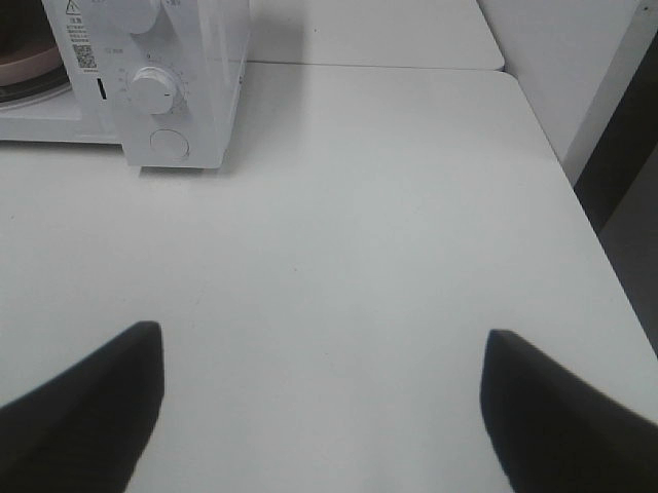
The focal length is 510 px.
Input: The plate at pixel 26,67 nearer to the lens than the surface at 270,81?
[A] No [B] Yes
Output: [B]
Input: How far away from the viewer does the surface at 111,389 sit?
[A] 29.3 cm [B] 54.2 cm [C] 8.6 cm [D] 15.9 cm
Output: [C]
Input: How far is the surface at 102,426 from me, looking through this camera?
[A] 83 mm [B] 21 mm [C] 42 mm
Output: [A]
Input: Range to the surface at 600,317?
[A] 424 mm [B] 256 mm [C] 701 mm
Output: [A]
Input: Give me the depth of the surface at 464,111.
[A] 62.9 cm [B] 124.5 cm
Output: [A]
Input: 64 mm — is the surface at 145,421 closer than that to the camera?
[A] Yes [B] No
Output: [B]
